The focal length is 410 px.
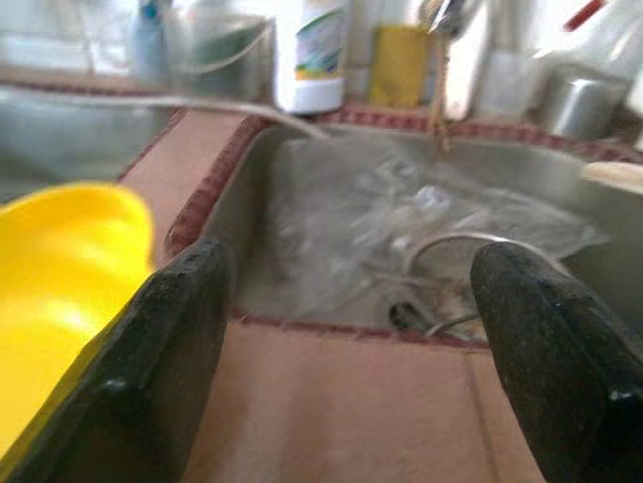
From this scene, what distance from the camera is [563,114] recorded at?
0.472 meters

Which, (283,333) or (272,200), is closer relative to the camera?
(283,333)

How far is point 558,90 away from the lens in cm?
46.8

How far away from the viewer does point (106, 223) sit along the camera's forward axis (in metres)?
0.161

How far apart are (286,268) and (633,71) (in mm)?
435

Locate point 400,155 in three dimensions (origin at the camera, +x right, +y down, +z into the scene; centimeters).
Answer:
(9.1, -9.3, 47.6)

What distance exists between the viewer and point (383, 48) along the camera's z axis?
481 mm

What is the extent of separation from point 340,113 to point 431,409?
0.380 m

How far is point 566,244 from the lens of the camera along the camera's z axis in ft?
1.461

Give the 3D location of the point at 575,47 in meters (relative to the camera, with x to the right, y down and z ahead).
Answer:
(0.286, -0.211, 0.456)

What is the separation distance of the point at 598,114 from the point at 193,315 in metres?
0.535

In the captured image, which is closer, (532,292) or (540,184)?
(532,292)

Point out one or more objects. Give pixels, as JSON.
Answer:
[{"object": "crumpled clear plastic bag", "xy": [402, 221]}]

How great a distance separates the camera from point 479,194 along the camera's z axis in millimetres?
492

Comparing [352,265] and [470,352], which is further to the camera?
[352,265]

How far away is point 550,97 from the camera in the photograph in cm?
47.9

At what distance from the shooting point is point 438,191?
0.493m

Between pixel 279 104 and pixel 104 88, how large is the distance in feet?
0.741
